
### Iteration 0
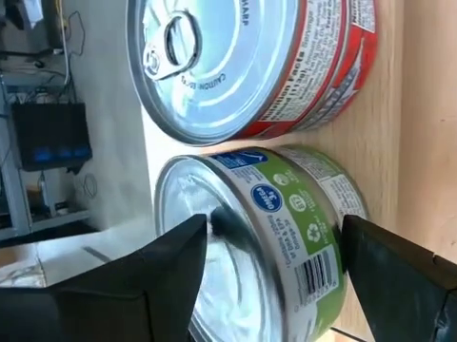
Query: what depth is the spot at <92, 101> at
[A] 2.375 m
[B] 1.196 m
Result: A

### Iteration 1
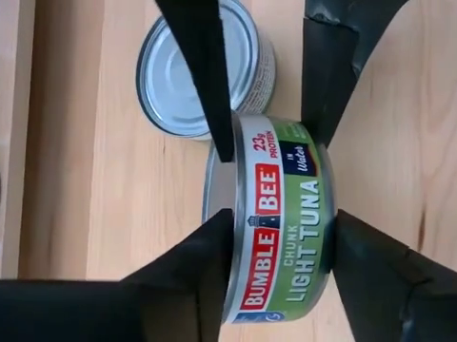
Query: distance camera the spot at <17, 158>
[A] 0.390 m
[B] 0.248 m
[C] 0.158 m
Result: B
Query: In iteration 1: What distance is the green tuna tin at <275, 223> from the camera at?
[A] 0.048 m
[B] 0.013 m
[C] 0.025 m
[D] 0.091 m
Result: D
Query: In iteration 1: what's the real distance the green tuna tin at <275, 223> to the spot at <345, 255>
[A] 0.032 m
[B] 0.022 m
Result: B

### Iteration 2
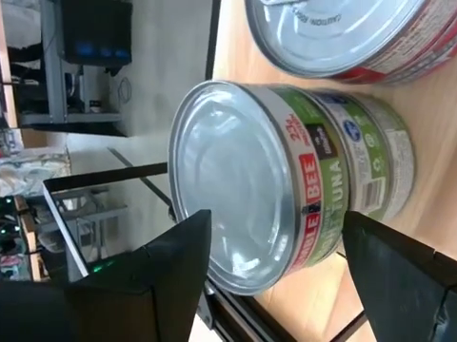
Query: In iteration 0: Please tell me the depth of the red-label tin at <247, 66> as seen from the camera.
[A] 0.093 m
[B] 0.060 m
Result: A

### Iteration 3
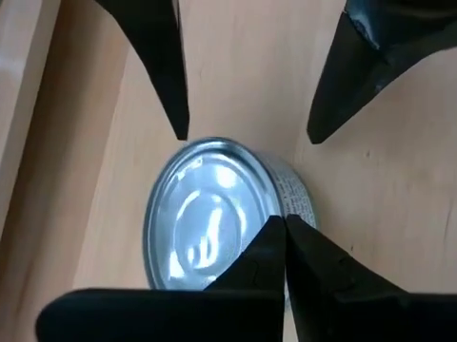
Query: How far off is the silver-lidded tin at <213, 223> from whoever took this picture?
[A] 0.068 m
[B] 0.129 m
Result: B
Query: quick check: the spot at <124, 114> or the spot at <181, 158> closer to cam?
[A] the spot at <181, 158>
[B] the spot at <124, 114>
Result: A
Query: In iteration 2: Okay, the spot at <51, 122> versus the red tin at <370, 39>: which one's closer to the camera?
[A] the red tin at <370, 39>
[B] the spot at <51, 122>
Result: A
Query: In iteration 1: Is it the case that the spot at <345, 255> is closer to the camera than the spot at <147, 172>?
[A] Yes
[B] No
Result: A

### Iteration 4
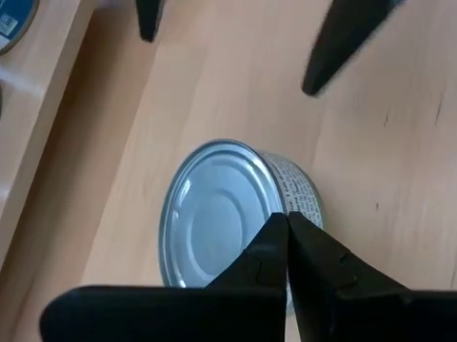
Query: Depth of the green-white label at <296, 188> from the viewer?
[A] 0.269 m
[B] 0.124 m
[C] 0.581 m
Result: B
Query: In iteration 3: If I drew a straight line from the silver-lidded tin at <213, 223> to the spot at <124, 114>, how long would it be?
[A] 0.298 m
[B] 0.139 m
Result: B

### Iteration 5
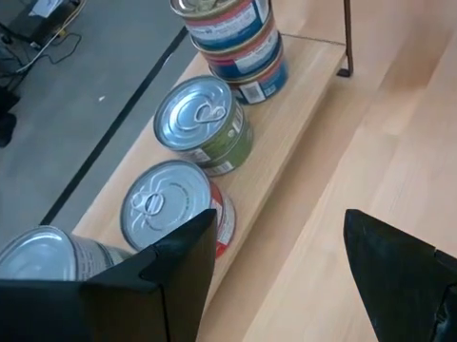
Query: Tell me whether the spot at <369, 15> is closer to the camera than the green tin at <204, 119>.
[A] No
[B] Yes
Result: A
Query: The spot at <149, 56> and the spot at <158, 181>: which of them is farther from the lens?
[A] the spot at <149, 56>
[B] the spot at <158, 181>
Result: A
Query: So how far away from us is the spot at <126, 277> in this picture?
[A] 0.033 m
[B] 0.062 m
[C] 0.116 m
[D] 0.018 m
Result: B
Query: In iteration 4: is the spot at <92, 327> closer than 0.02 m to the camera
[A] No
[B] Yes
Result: A
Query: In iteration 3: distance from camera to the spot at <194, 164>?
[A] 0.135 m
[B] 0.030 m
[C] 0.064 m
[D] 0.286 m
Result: A
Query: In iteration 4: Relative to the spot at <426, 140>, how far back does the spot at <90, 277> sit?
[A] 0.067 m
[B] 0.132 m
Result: A
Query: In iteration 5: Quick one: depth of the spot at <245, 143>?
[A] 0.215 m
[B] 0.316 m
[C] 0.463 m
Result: B
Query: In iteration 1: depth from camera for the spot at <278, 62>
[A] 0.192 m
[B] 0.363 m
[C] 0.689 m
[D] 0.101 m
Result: A
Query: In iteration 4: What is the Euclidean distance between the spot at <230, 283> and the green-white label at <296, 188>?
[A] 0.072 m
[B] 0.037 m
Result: A
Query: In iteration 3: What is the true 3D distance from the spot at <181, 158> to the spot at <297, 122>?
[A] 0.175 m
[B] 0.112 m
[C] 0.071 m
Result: C
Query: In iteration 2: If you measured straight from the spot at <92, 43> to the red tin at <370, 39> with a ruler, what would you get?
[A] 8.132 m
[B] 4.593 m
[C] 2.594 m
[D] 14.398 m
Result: C
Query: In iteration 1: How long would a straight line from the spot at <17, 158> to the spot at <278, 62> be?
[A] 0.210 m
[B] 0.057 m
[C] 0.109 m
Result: A
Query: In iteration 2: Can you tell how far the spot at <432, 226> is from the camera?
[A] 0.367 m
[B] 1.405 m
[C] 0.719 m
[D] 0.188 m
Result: D
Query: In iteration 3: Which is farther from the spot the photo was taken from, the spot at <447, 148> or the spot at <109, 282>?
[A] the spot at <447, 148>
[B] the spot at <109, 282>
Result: B
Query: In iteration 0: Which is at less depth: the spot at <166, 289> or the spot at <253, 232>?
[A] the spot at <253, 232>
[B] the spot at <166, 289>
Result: B
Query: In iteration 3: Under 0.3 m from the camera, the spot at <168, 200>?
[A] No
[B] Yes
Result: B
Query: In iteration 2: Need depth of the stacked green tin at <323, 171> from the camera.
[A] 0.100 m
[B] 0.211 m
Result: A
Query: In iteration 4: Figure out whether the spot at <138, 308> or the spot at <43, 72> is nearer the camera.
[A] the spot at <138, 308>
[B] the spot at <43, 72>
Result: A
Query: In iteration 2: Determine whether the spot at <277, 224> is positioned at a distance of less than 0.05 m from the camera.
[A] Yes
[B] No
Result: B
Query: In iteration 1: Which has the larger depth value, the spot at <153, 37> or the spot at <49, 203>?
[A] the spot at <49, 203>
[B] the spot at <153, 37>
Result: A
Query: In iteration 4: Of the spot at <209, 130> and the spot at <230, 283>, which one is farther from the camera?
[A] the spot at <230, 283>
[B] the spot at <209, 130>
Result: B
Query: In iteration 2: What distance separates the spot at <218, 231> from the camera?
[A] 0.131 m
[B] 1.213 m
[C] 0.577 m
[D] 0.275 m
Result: A
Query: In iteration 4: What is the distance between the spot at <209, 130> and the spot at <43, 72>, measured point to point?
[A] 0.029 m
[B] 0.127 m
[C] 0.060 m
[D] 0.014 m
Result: B
